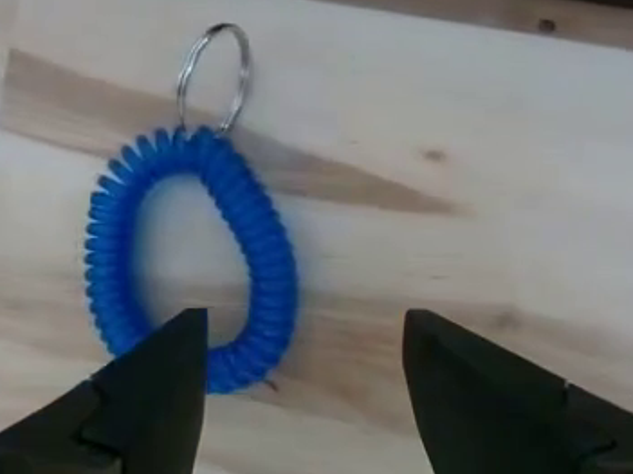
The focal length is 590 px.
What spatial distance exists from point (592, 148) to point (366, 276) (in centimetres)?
5.2

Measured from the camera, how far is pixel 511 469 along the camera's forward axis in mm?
73

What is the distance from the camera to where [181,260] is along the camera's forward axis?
5.05 inches

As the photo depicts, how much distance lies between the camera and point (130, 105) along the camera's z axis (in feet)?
0.416

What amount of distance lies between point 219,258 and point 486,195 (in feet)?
0.190

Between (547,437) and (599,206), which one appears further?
(599,206)

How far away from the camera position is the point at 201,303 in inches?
5.06

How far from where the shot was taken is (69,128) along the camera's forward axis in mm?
127

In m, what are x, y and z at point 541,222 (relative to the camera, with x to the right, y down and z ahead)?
(0.046, -0.003, 0.126)

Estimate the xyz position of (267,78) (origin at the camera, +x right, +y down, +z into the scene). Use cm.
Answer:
(-1.1, -3.4, 12.6)

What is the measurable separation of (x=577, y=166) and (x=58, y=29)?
115 mm

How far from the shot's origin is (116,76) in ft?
0.415

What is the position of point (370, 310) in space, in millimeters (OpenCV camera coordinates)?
(11, 16, 128)

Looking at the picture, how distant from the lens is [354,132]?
0.126 meters

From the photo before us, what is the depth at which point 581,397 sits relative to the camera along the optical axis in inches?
2.94

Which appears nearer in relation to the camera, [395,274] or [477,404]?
[477,404]

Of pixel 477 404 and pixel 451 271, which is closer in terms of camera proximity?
pixel 477 404

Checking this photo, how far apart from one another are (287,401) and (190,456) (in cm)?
4.2

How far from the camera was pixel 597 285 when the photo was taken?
0.127m

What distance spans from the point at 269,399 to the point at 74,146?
72 millimetres

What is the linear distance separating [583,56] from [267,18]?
0.065 meters
